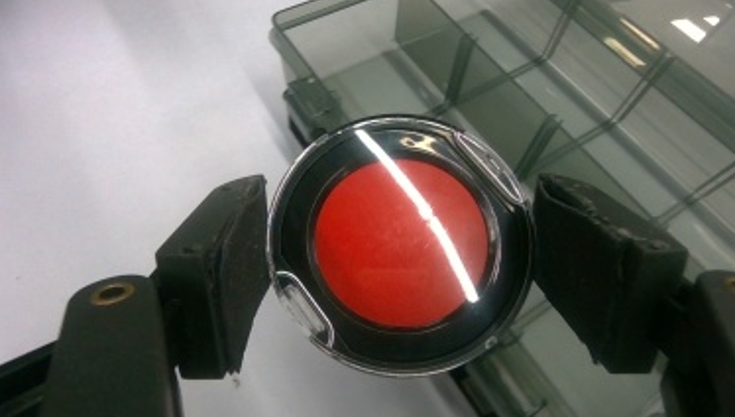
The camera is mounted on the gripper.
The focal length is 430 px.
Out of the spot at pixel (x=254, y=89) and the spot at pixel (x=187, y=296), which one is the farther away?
spot at pixel (x=254, y=89)

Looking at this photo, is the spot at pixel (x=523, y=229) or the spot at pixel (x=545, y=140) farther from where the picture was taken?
spot at pixel (x=545, y=140)

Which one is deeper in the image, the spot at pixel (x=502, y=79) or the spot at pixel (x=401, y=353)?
spot at pixel (x=502, y=79)

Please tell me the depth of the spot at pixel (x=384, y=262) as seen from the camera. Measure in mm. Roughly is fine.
86

